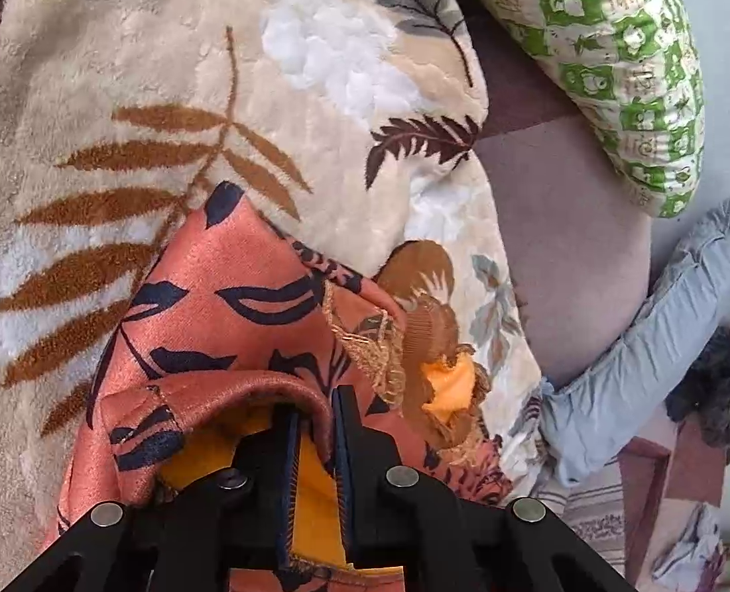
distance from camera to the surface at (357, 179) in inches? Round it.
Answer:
about 9 inches
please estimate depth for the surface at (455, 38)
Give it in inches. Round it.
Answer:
about 9 inches
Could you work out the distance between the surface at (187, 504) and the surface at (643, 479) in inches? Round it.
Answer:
about 47 inches
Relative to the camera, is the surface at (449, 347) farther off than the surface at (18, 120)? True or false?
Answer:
true
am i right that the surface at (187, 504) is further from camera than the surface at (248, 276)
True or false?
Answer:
false
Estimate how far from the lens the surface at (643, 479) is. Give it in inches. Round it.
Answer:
about 33 inches
